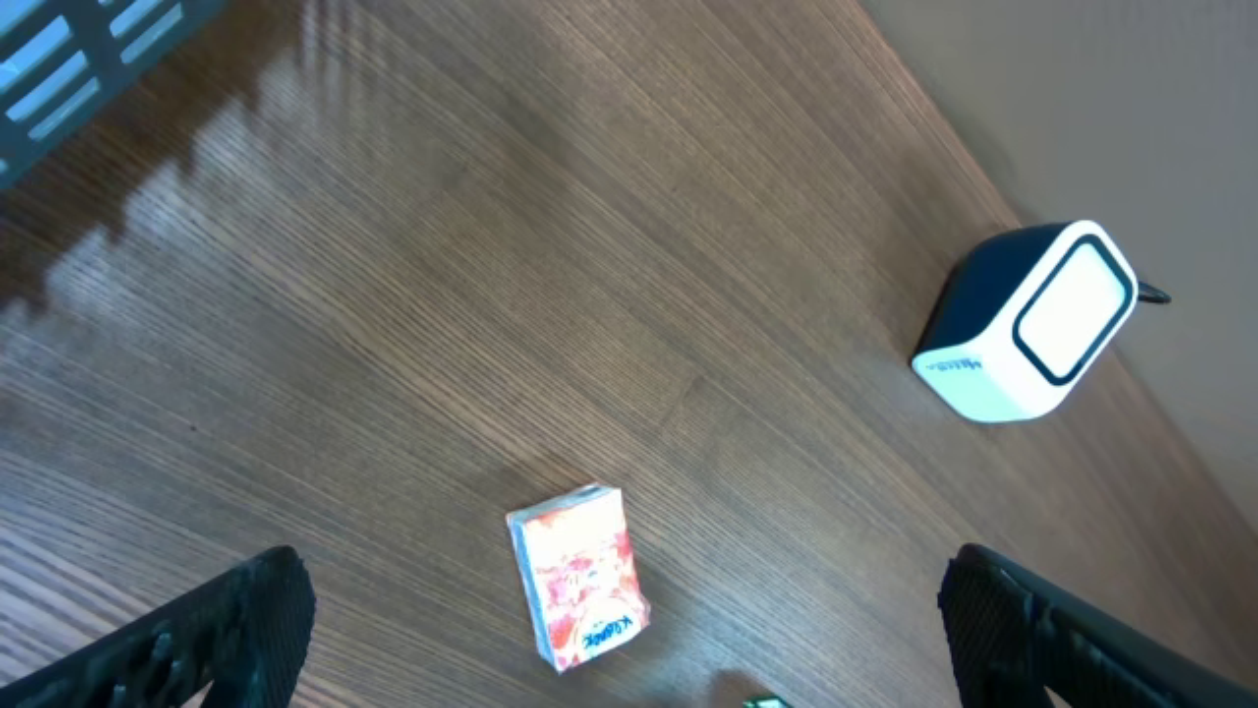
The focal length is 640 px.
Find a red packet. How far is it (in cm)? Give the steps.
Pixel: (571, 533)
Endpoints: (560, 497), (599, 653)
Size in the image = √((599 − 560)² + (653 − 497)²) = 161 px
True size ≈ 7.5 cm
Distance from the camera = focal length × true size ÷ size in the image = 640 × 7.5 ÷ 161 = 29.8 cm
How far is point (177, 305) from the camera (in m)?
0.252
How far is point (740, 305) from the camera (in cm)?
37.7
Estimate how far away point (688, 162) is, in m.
0.365
